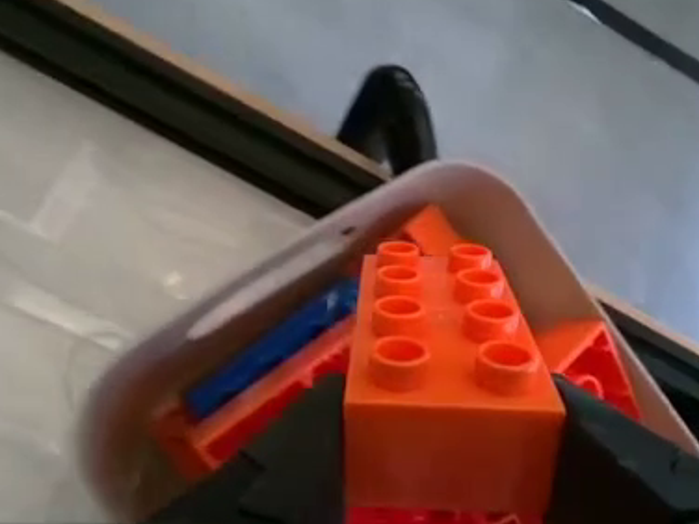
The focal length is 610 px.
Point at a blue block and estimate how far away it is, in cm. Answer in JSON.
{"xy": [331, 305], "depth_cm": 18.2}
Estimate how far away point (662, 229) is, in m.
1.426
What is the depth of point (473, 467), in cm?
9.2
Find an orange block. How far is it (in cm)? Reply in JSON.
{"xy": [452, 402], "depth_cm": 9.0}
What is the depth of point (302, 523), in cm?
6.8
